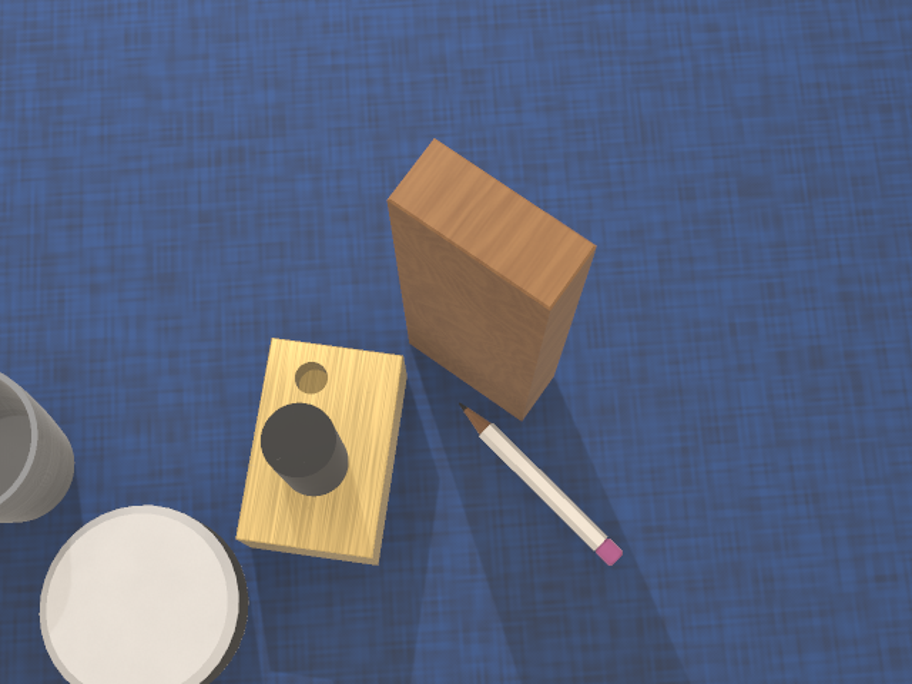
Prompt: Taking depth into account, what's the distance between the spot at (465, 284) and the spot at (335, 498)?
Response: 0.14 m.

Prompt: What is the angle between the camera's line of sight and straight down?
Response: 14 deg.

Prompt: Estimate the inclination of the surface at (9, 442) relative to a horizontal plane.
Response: 0 deg.

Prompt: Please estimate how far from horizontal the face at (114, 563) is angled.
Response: 0 deg.

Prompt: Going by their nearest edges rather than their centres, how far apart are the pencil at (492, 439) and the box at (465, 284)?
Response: 0.01 m.

